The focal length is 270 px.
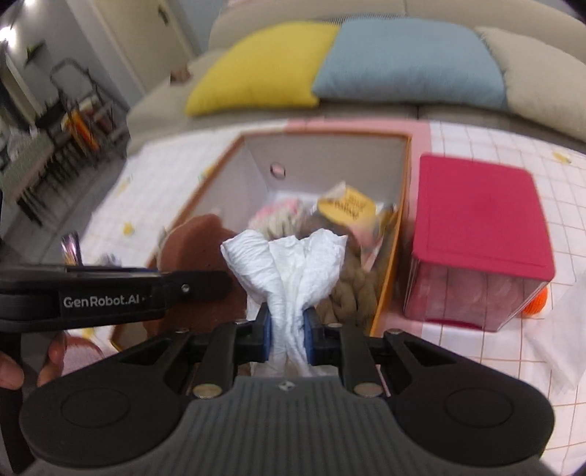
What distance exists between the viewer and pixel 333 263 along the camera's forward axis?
14.8 centimetres

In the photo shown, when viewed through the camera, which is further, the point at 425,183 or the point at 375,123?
the point at 375,123

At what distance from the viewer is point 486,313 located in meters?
0.20

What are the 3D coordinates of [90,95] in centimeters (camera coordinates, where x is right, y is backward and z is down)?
(-184.1, -176.2, -141.9)

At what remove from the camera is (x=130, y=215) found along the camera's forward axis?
0.54 meters

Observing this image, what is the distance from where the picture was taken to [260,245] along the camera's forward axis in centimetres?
14.1

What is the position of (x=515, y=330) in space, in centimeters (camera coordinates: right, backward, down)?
(24.1, -20.4, 8.8)

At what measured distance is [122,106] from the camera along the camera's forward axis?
1.93 metres

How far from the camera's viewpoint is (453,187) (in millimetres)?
190

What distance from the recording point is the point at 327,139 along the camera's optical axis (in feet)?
0.96

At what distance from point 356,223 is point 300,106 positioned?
394 mm

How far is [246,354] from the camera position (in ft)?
0.29

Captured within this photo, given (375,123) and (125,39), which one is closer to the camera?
(375,123)

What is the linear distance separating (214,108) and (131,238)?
417mm

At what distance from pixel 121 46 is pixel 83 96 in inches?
23.44

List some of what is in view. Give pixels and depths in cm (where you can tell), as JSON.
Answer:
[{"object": "red-lidded clear container", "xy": [480, 234]}, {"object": "orange ball", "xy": [536, 301]}, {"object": "crumpled white cloth", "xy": [289, 264], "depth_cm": 14.4}, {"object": "box", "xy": [404, 182], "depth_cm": 21.0}]

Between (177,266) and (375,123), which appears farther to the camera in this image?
(375,123)

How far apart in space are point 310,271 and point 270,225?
168mm
